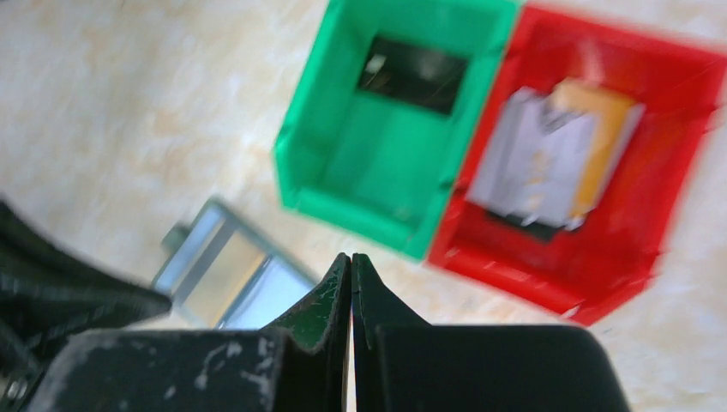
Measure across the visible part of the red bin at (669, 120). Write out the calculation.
True size ~ 17.6 cm
Edges: (528, 299), (630, 29)
Size in pixels = sqrt((630 - 528)**2 + (299 - 29)**2) = 289 px
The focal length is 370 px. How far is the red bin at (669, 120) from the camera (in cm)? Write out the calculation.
Depth = focal length * true size / size in pixels = 370 * 17.6 / 289 = 22.5 cm
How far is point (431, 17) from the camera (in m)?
0.264
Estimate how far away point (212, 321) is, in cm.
32.9
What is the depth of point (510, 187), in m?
0.279
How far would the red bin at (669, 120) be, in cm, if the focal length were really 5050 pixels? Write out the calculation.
Depth = focal length * true size / size in pixels = 5050 * 17.6 / 289 = 307.5 cm
